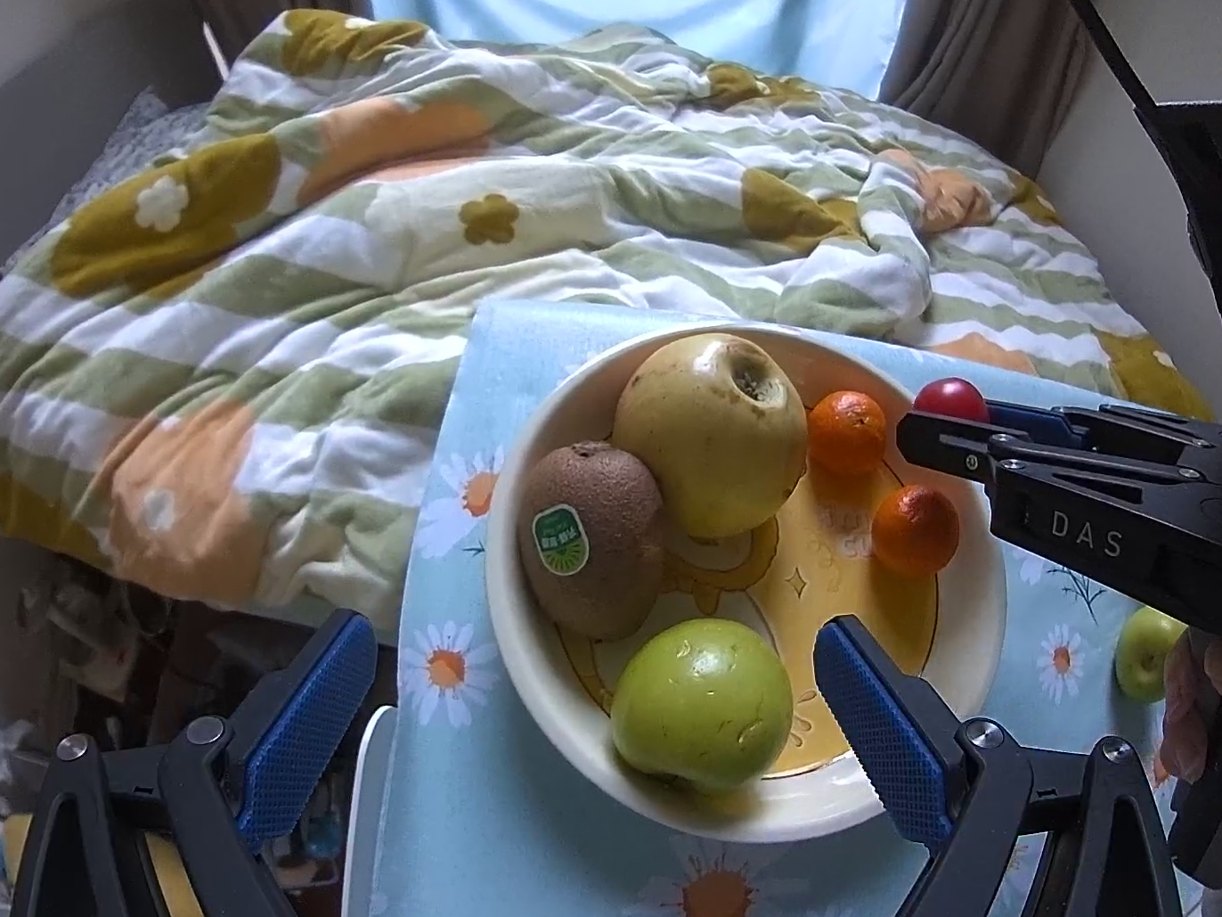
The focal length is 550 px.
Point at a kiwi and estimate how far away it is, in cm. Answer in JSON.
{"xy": [593, 537], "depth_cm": 16.0}
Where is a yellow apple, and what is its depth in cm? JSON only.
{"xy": [713, 435], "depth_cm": 16.6}
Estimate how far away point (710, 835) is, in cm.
12.9
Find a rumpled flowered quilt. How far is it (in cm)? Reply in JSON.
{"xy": [424, 230], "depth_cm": 54.0}
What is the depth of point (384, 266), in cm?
54.0
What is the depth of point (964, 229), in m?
0.677
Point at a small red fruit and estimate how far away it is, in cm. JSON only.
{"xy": [951, 399], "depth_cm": 16.8}
